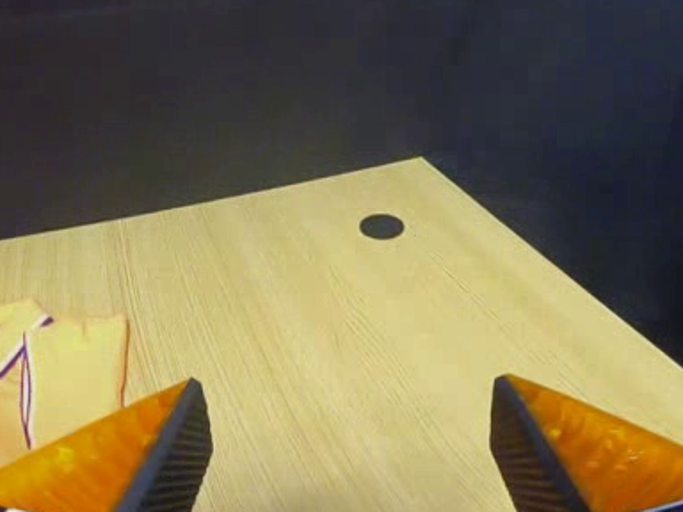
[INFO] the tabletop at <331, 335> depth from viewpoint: 52.2 centimeters.
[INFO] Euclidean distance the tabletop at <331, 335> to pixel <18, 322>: 30.6 centimeters.
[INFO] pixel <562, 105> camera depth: 72.4 centimeters.
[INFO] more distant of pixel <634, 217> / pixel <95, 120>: Pixel <634, 217>.
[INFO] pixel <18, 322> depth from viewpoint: 49.8 centimeters.
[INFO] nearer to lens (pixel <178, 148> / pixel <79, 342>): Pixel <79, 342>.
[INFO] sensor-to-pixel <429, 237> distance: 65.2 centimeters.
